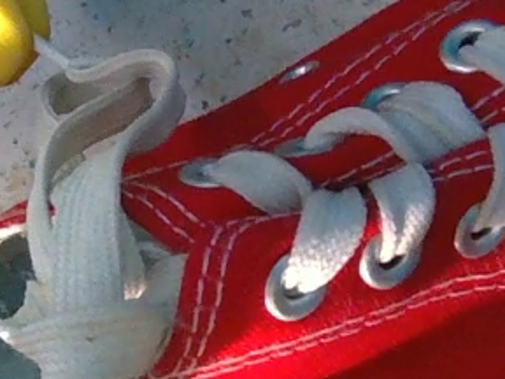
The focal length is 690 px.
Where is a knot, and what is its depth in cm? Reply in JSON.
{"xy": [106, 344], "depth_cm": 8.2}
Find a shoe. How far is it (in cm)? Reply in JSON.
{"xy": [498, 260], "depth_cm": 10.1}
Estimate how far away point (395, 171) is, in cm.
9.6
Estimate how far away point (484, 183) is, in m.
0.093
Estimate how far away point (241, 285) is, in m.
0.087
